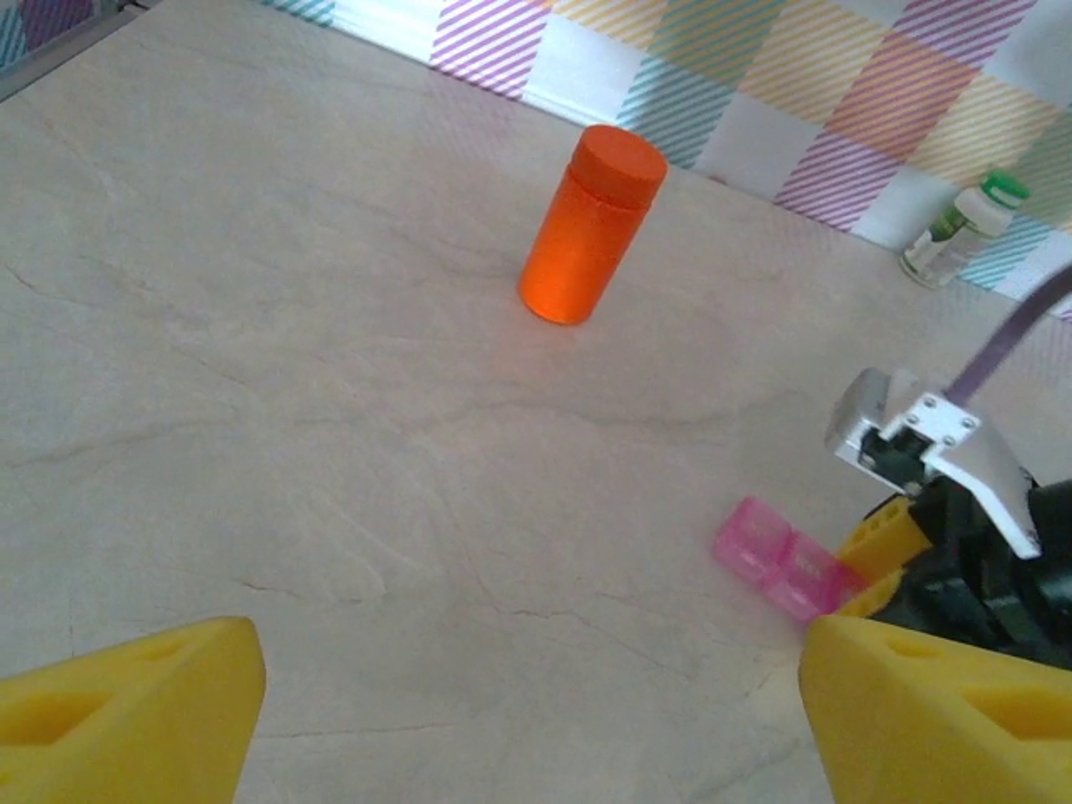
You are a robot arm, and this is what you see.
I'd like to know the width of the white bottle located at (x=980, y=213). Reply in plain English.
roughly 48 mm
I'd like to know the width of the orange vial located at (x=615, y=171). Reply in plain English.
50 mm, roughly.
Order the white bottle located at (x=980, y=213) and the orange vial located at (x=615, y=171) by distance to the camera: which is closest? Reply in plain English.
The orange vial, I think.
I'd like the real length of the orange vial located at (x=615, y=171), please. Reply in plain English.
Around 116 mm long.
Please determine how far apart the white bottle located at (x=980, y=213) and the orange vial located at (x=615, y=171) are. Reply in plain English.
I'd say 435 mm.
